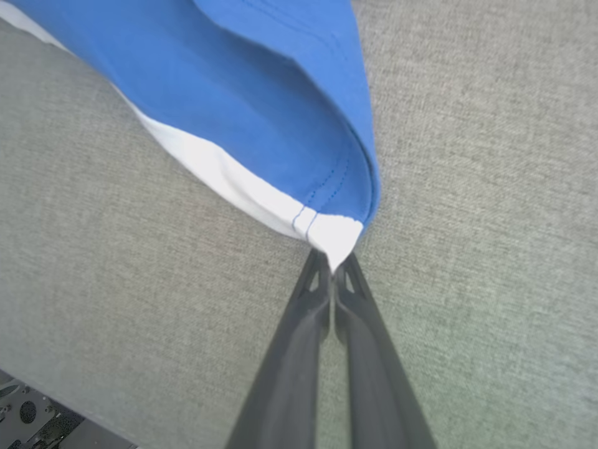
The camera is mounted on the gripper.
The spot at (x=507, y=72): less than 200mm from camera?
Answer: Yes.
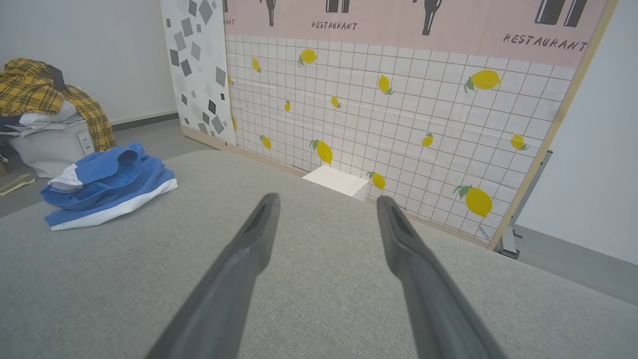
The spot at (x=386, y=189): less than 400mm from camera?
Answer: No.
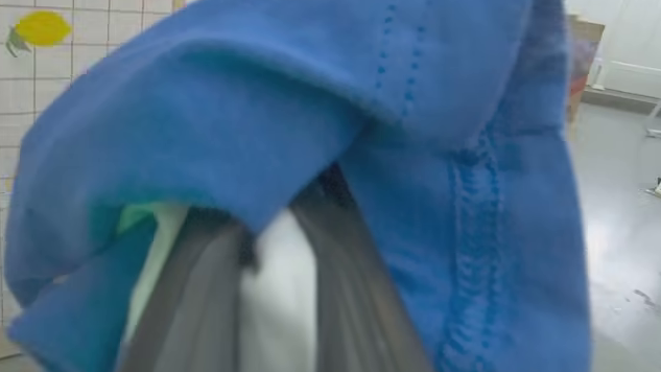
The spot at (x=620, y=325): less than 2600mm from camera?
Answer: Yes.
